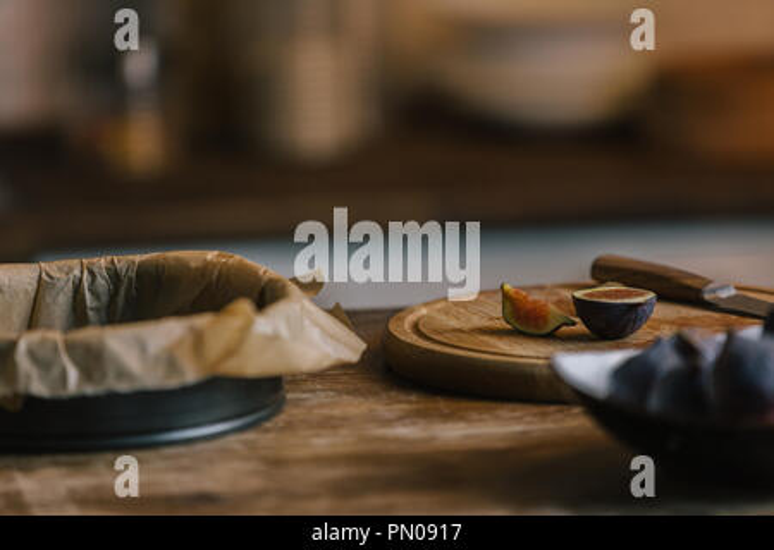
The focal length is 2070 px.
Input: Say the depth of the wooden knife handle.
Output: roughly 1.37 m
